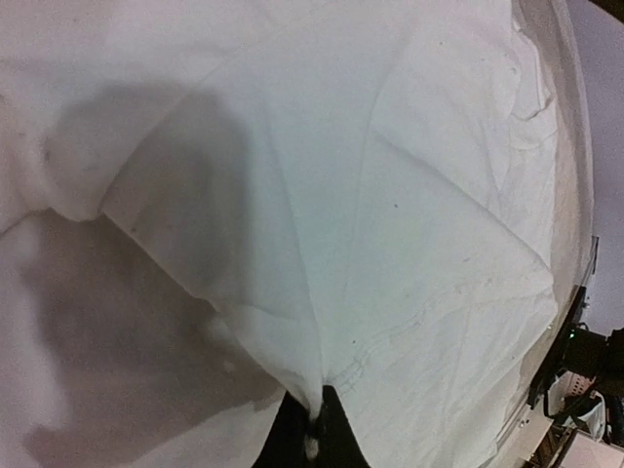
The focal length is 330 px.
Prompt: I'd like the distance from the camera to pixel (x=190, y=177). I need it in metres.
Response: 0.079 meters.

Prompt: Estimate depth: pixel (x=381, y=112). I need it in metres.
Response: 0.107 meters.

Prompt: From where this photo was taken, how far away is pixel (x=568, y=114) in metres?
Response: 0.248 meters.

